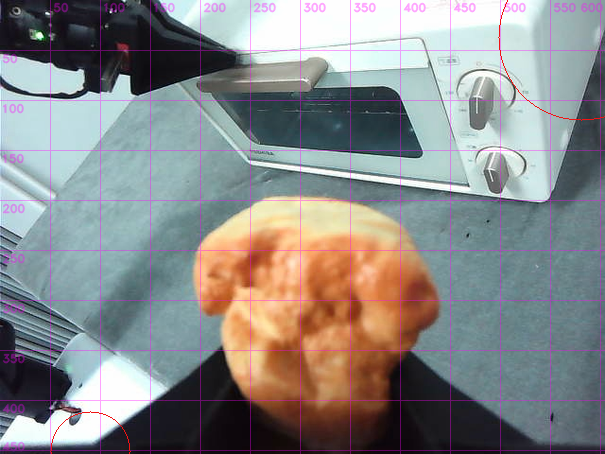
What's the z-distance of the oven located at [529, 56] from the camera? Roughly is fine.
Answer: 244 mm.
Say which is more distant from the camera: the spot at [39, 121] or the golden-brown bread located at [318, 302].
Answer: The spot at [39, 121].
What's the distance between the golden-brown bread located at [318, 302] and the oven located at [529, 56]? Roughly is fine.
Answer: 237 mm.
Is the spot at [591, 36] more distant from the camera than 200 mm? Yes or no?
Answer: Yes.
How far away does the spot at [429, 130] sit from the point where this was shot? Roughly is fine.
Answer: 346 mm.
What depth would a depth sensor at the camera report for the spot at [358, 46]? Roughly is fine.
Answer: 301 mm.
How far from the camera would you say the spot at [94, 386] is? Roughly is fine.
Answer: 514 mm.
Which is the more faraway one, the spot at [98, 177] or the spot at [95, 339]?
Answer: The spot at [98, 177].
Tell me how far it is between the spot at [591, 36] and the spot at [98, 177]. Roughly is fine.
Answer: 767 mm.
